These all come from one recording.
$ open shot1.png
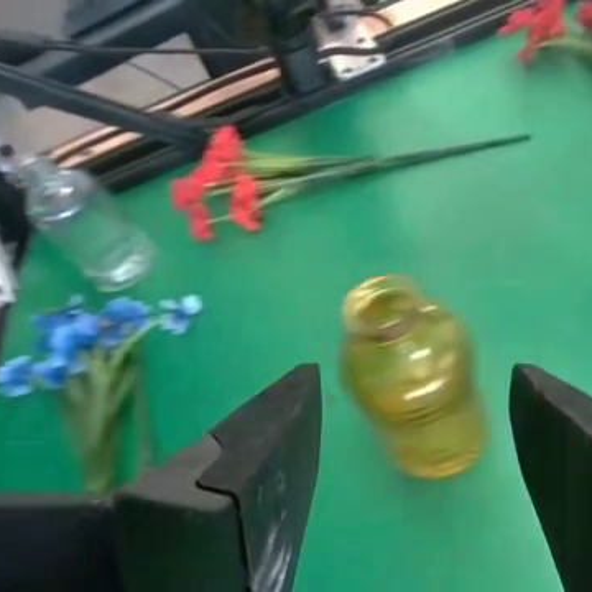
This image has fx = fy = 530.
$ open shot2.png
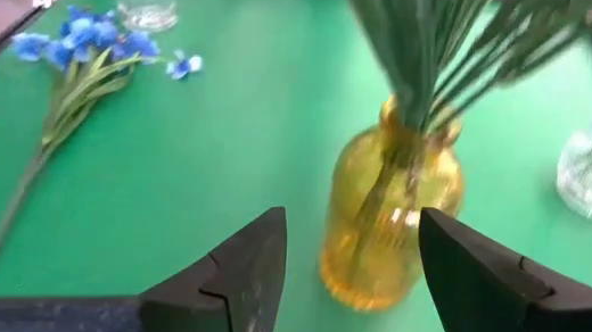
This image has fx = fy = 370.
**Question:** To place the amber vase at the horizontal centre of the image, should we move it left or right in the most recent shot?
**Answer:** Left

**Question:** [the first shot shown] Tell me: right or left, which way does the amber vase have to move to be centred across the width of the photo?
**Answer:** Left

